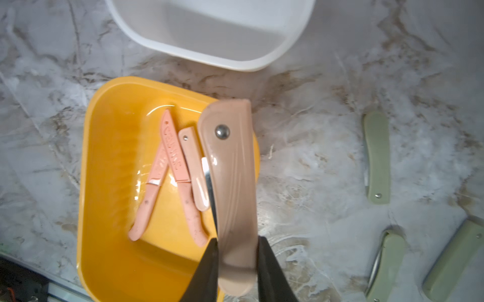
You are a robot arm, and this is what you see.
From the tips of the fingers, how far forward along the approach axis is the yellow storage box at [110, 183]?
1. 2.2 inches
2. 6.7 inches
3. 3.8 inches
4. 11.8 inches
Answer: 3
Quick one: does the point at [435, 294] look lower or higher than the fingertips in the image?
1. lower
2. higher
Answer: 1
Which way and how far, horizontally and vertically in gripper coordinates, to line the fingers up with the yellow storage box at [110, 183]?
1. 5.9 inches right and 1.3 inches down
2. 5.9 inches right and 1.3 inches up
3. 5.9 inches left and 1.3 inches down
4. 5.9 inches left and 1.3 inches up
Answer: 3
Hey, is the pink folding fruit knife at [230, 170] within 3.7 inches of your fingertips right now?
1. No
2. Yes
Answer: 2
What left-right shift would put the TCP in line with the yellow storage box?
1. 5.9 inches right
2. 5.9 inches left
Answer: 2
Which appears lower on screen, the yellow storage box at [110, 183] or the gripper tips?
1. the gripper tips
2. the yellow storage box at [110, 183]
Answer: 1
